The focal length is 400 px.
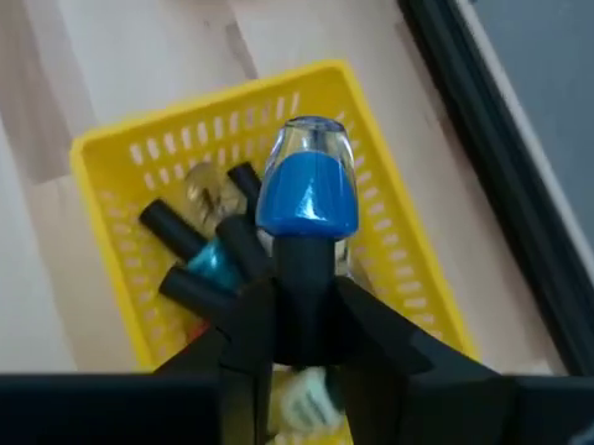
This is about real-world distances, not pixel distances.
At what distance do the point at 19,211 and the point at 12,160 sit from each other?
1.04 inches

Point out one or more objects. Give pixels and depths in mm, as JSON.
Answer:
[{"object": "small yellow bin", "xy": [123, 148], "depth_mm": 147}, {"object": "blue nail polish bottle", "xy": [308, 186], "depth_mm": 97}]

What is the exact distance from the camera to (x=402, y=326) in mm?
77

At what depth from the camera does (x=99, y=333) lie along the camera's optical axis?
0.591ft

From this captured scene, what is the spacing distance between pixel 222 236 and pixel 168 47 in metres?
0.11

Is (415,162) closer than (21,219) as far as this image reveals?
No

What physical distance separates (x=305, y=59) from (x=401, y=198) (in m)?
0.11

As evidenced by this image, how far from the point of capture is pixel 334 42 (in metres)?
0.23

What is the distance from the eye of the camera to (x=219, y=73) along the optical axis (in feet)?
0.70

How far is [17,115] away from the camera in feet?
0.63

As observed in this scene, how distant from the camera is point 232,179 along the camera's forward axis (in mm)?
179

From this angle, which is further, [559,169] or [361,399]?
[559,169]

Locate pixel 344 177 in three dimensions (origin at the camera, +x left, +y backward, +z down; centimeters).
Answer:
(-1.2, -10.4, -1.1)

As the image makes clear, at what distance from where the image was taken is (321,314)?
3.74 inches

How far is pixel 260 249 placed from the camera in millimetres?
172

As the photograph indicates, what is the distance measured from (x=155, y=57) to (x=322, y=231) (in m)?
0.17

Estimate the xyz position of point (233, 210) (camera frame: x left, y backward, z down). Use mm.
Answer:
(28, -175, -5)
